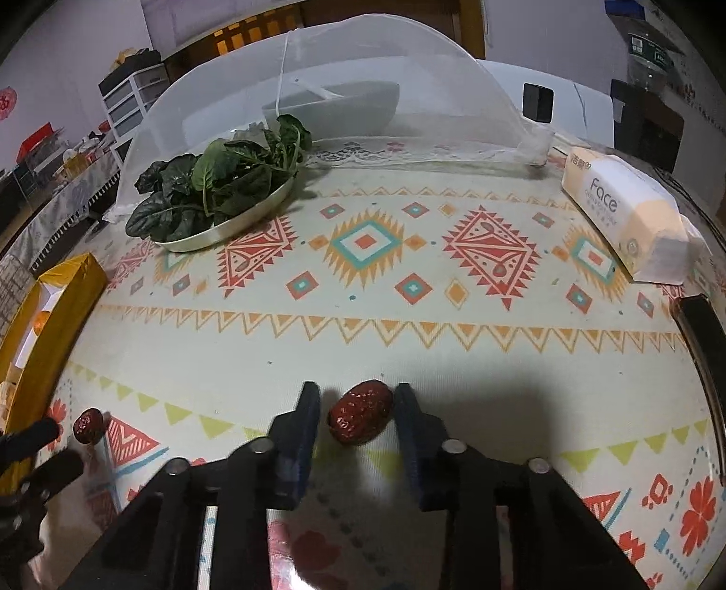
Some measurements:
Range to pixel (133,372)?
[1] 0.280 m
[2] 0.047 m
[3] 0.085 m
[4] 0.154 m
4
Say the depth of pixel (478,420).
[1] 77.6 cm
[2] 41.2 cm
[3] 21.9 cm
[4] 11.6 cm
4
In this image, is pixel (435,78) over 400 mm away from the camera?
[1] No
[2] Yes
1
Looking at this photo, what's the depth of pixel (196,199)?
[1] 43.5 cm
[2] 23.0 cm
2
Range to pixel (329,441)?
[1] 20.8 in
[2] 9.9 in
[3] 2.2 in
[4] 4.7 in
4
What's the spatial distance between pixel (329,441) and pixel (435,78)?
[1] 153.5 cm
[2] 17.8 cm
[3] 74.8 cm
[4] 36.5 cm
4
